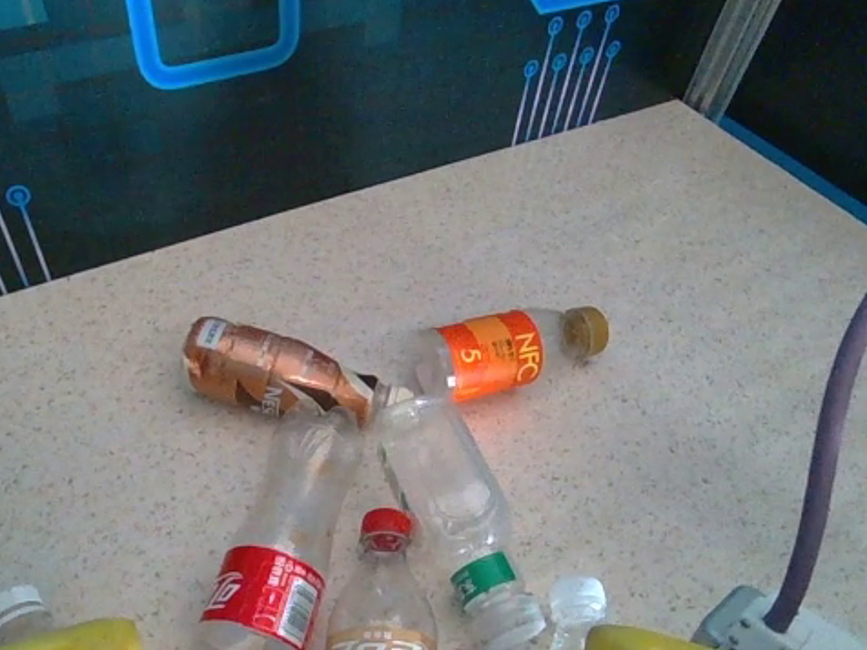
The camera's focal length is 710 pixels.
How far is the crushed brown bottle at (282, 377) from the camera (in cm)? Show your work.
Actual size ≈ 14.6 cm
Opposite edges: (183, 348), (384, 407)
Size in the image = √((384 − 183)² + (407 − 348)²) = 209 px
Distance = focal length × actual size / size in the image = 710 × 14.6 / 209 = 49.6 cm
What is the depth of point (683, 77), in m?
0.834
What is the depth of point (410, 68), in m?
0.637
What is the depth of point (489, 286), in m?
0.630
